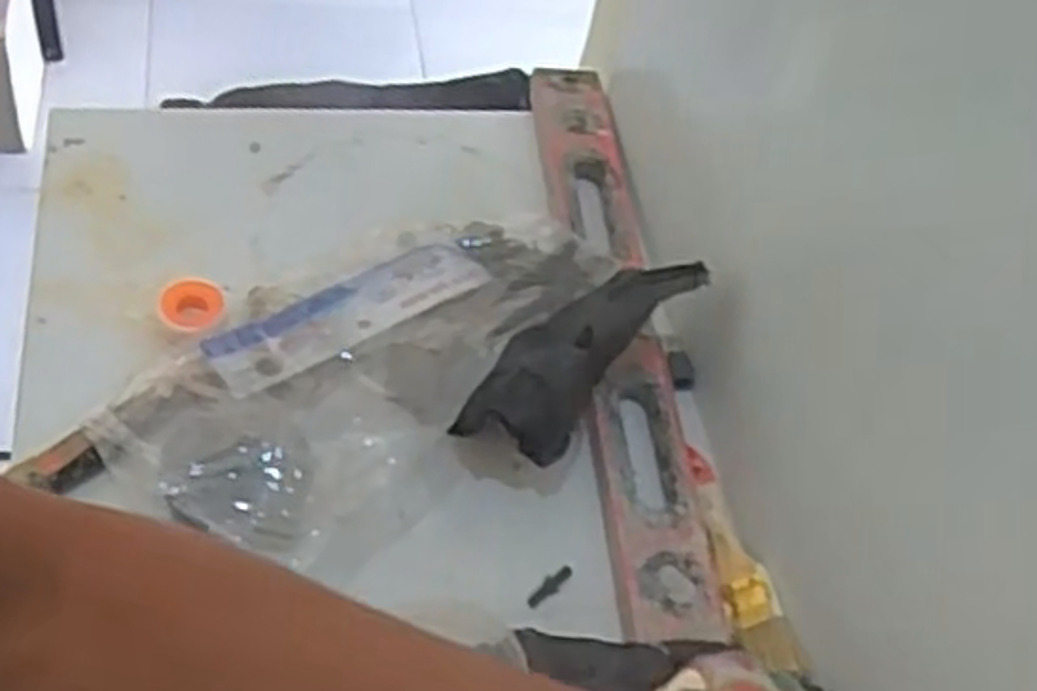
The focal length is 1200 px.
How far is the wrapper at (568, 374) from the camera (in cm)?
82.4
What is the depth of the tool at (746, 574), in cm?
80.3
